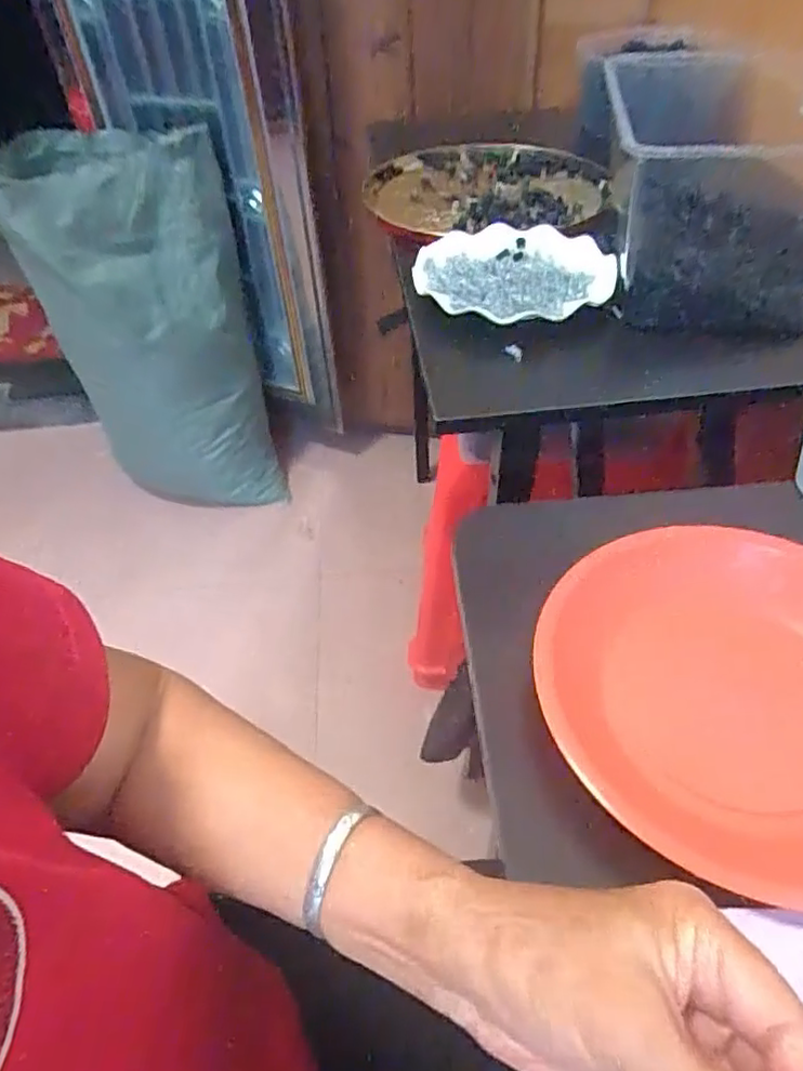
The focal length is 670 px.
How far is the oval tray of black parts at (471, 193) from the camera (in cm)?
84.4
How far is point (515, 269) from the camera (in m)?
0.618
